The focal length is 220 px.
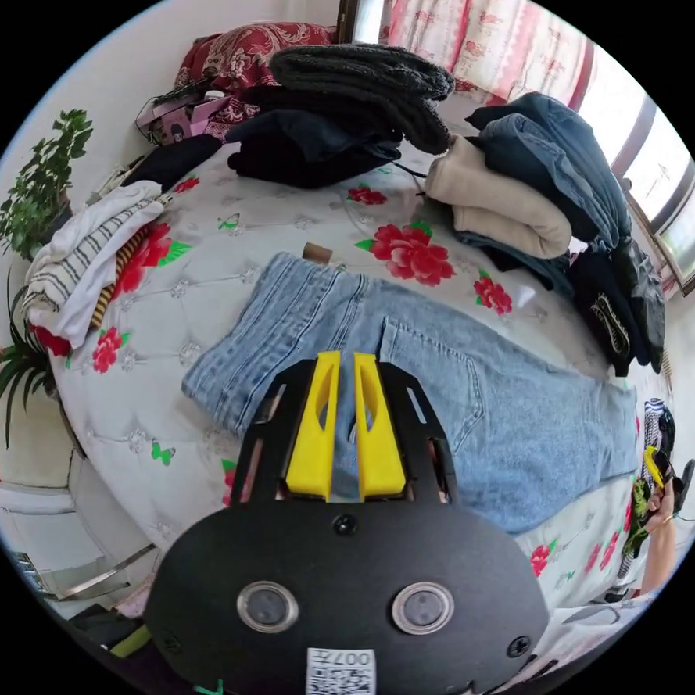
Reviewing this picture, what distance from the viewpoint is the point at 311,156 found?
0.32 meters

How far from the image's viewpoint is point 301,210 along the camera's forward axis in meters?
0.41

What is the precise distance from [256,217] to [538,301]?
2.172ft

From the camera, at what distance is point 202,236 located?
0.36 m

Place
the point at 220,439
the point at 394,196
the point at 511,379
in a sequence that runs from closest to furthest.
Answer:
the point at 220,439 → the point at 511,379 → the point at 394,196

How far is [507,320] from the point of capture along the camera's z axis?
1.180 ft

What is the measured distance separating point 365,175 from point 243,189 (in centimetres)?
32.9

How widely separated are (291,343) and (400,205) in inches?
17.37

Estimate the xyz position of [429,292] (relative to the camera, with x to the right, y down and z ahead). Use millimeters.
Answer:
(142, -95, 359)

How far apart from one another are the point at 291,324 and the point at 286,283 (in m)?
0.06

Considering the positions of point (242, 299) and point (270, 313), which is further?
point (242, 299)

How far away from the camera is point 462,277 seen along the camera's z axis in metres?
0.39

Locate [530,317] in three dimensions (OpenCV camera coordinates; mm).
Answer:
(392, -66, 372)

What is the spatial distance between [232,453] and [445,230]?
1.914ft

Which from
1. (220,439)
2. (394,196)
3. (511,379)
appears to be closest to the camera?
(220,439)

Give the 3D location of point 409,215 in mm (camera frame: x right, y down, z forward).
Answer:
(141, -305, 444)

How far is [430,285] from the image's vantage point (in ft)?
1.20

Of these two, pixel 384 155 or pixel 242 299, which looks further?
pixel 384 155

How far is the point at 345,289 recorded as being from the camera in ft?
0.91

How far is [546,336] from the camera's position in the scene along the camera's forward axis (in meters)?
0.36

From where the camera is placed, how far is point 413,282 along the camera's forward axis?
1.194ft

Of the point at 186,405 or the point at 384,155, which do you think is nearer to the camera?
the point at 186,405

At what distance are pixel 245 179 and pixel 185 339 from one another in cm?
47.9
